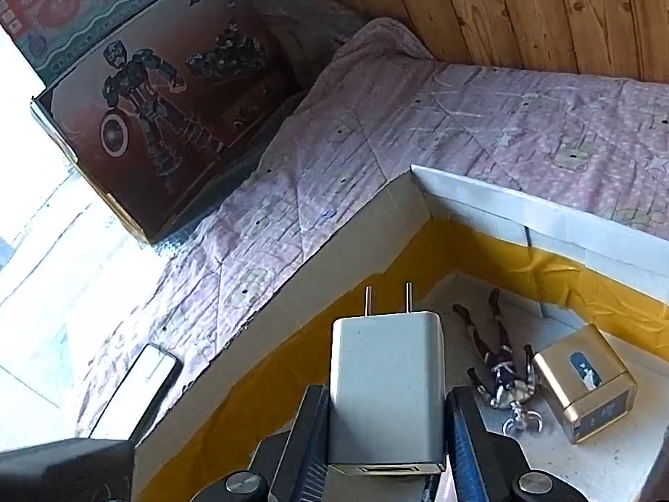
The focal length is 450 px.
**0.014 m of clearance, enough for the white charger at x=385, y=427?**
no

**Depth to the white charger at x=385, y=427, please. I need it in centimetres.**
11 cm

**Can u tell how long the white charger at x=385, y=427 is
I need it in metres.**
0.04 m

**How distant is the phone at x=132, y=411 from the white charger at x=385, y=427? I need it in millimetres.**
451 mm

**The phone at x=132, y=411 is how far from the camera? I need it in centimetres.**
43 cm

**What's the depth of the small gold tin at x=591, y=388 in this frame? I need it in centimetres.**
23 cm

